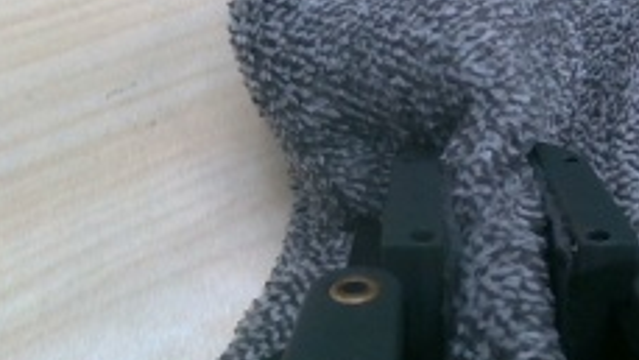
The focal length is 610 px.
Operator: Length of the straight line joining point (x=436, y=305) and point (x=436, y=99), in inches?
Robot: 1.2
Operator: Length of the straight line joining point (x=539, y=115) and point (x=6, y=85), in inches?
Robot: 4.5
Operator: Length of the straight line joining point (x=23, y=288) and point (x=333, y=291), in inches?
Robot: 3.1
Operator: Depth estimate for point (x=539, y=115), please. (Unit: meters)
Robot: 0.088
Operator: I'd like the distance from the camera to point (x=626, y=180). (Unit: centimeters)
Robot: 8.8
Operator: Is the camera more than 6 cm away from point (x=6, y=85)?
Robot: yes
